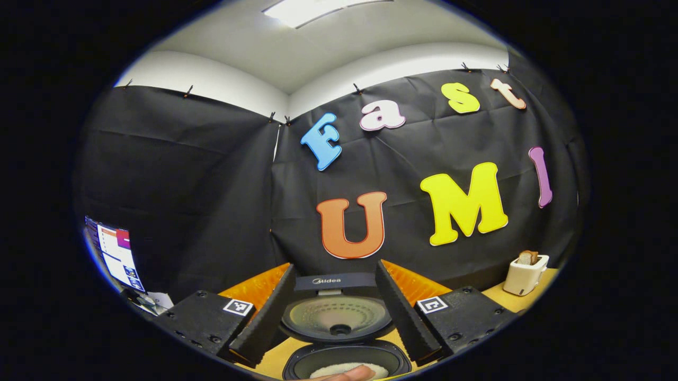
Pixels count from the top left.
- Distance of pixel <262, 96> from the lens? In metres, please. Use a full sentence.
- Seen from the camera, pixel <262, 96> lies at a depth of 1.156 metres.
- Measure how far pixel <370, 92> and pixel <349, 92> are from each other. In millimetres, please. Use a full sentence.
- Pixel <349, 92> lies at a distance from pixel <370, 92> of about 198 millimetres.
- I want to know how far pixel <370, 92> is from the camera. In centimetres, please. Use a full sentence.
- The depth of pixel <370, 92> is 79.7 centimetres.
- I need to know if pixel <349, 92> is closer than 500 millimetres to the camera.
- no
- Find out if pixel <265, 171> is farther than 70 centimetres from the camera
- yes
